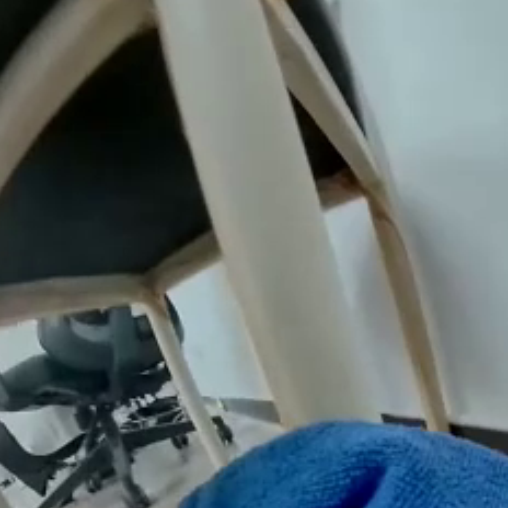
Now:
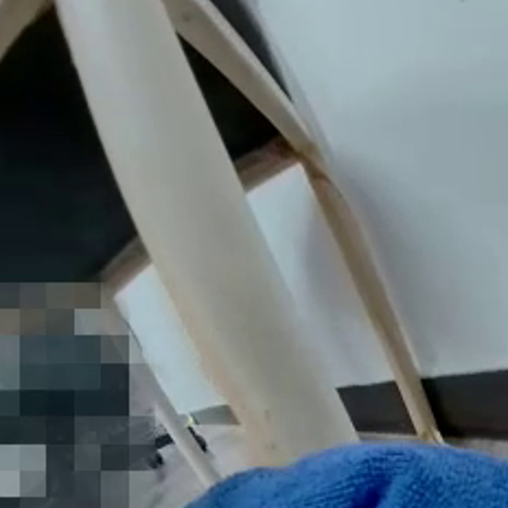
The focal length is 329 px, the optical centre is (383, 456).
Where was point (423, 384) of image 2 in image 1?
[451, 428]
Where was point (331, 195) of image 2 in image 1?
[390, 234]
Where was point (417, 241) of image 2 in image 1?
[466, 296]
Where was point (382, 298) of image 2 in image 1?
[424, 343]
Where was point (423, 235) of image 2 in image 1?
[473, 291]
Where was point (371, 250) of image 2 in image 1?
[421, 294]
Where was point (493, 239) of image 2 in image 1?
out of view
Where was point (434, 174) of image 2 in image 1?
[493, 234]
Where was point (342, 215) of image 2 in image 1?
[398, 257]
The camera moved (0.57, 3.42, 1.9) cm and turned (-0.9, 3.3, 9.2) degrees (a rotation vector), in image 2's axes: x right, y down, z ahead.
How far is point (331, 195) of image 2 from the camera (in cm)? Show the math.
In image 1: (390, 234)
Lens distortion: too large to triangulate
Depth by eye ≈ 28.3 cm
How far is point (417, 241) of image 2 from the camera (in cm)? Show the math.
In image 1: (466, 296)
Lens distortion: too large to triangulate
Depth by eye ≈ 28.9 cm
